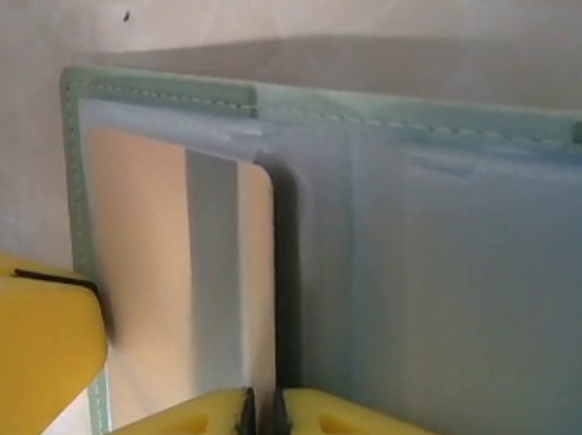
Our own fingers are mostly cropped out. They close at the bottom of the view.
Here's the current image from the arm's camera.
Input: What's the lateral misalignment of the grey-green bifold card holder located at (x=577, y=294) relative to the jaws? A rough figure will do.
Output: right by 30 mm
